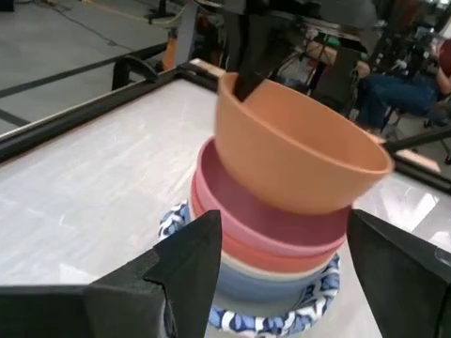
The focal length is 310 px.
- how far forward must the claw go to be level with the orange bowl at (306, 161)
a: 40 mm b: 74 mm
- b: 74 mm
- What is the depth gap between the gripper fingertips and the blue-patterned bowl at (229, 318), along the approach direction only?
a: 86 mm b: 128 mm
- a: 86 mm
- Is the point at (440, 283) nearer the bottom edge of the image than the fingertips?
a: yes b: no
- a: yes
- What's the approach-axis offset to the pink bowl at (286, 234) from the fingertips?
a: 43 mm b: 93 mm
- b: 93 mm
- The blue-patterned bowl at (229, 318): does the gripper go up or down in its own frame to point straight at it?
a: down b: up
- a: down
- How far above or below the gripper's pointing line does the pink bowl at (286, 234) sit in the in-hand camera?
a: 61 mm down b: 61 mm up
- a: 61 mm down
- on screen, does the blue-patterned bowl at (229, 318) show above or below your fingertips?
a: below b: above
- a: below
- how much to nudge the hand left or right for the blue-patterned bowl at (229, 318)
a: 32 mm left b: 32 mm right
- a: 32 mm left
